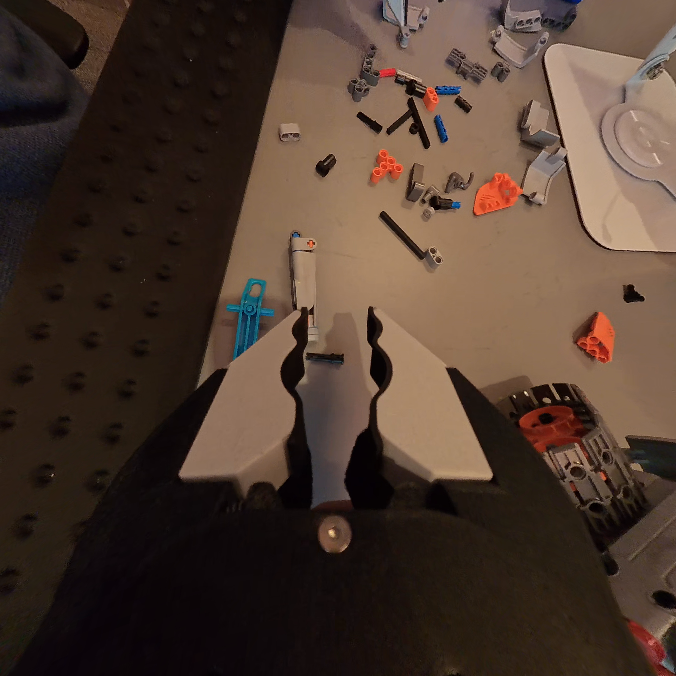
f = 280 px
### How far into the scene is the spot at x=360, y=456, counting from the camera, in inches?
7.1 in.

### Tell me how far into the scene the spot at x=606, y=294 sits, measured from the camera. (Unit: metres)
0.241 m.

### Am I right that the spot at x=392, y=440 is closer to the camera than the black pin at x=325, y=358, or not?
Yep.

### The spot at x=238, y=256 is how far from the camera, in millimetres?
190 mm.

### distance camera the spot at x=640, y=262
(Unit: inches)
10.0 in.

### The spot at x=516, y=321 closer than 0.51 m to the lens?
Yep.

